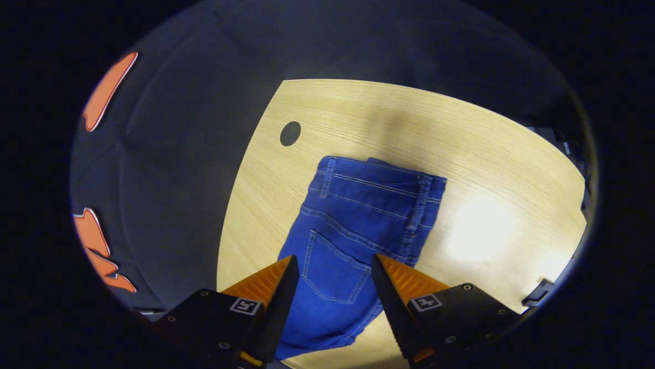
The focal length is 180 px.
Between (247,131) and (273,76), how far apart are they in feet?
0.613

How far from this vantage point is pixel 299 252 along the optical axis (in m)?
0.269

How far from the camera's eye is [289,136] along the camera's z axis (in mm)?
352

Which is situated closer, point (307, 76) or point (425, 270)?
point (425, 270)

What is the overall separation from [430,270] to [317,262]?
0.165 m

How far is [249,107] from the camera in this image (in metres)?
0.379

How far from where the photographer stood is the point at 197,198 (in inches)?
14.06

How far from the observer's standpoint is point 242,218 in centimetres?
41.7

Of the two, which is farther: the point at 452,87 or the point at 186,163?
the point at 452,87

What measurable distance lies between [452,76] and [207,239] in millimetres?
1153

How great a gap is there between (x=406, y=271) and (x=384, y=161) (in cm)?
16.8

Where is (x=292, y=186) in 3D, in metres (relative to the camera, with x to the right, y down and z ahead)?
(-0.065, 0.004, 0.326)

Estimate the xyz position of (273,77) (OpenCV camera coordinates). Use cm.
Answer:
(-14.6, -32.5, 38.1)

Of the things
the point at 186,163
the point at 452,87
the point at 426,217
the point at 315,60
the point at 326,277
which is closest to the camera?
the point at 426,217

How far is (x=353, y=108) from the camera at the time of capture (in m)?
0.275

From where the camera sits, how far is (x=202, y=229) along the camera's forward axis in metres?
0.406

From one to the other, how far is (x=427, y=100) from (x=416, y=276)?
257mm

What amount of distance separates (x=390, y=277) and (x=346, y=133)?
0.798ft

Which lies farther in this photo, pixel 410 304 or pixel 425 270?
pixel 425 270

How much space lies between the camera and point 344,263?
0.228 m

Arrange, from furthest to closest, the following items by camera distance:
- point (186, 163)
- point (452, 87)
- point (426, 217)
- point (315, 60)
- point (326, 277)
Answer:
point (452, 87) → point (315, 60) → point (186, 163) → point (326, 277) → point (426, 217)

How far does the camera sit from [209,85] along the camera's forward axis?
246 millimetres

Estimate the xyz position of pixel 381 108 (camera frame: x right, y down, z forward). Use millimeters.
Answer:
(85, -135, 246)
